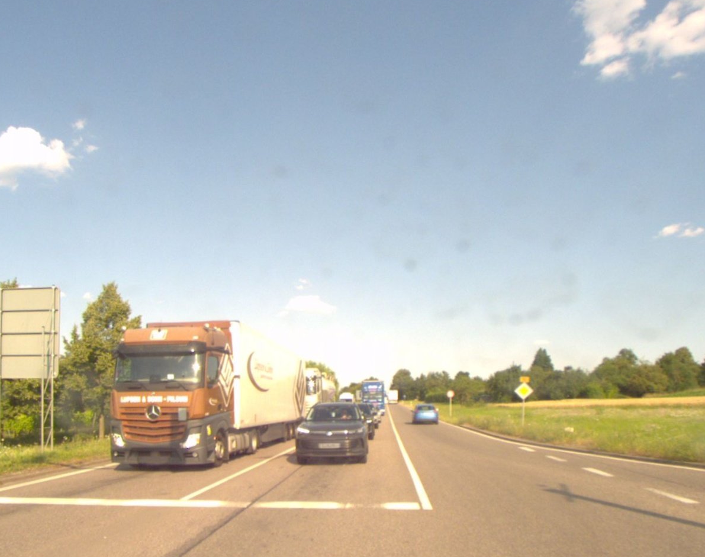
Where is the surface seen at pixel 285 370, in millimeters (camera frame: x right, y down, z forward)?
(-2991, 3876, 22955)

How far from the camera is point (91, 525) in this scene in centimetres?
682

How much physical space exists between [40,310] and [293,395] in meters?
11.1

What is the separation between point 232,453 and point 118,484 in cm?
385

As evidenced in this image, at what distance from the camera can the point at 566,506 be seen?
27.0ft

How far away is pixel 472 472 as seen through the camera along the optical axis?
12202 millimetres

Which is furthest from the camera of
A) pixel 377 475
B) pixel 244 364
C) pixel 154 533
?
pixel 244 364

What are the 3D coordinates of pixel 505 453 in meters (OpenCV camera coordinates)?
(4.75, 5.44, 16.83)

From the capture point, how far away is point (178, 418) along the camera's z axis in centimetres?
1174

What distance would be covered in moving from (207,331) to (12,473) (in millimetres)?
5614

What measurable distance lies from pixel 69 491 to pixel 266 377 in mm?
9122

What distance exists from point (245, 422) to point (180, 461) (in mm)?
3642

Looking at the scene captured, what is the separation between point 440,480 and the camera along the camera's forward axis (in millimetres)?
10948

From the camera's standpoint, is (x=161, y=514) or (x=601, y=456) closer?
(x=161, y=514)

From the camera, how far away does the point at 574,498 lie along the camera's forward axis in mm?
8880

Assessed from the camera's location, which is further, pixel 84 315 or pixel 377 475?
pixel 84 315

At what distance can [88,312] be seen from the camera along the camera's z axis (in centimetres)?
3149

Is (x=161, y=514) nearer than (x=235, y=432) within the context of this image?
Yes

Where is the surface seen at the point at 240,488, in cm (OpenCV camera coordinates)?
(-229, 414, 1009)

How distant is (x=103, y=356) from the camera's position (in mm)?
29139

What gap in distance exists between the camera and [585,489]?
32.6 ft

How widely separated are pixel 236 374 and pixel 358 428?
3858 mm

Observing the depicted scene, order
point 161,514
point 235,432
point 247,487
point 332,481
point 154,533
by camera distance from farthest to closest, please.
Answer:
point 235,432
point 332,481
point 247,487
point 161,514
point 154,533
